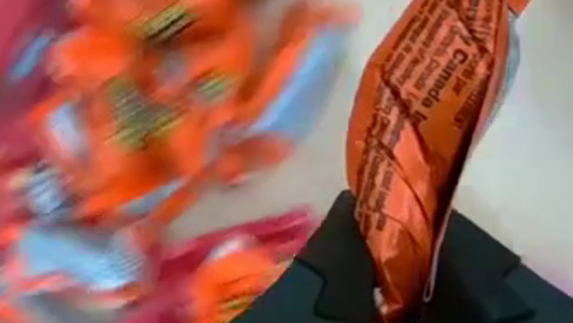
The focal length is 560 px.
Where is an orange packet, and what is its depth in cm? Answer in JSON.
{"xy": [443, 64], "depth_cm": 7.7}
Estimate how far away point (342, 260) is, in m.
0.075
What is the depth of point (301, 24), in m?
0.236
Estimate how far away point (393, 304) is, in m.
0.077
